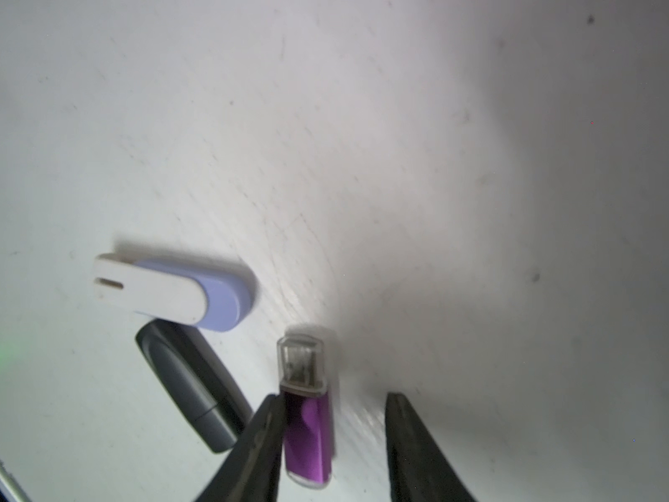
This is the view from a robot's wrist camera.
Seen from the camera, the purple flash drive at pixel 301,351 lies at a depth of 9.1 cm.
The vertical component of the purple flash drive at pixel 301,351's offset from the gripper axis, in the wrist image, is 2.0 cm up.
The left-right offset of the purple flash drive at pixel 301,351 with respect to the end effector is 0.9 cm to the left.
